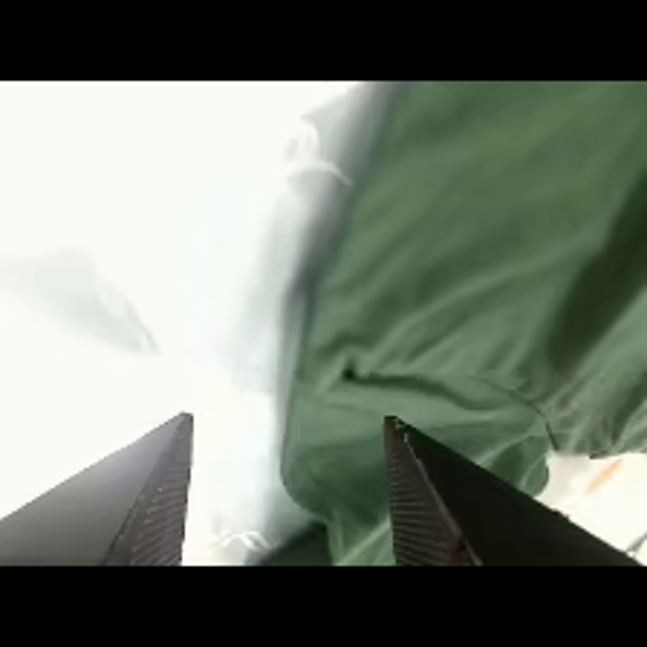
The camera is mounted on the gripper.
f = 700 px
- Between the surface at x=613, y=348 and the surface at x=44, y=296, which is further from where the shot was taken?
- the surface at x=613, y=348
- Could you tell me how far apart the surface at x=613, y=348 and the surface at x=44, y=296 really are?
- 11.3 in
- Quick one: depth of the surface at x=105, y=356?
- 7.3 in
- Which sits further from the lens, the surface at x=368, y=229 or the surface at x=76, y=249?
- the surface at x=368, y=229
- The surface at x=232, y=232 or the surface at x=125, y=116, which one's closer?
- the surface at x=125, y=116
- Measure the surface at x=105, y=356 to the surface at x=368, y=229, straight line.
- 3.5 in
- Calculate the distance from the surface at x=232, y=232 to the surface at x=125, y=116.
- 1.8 in
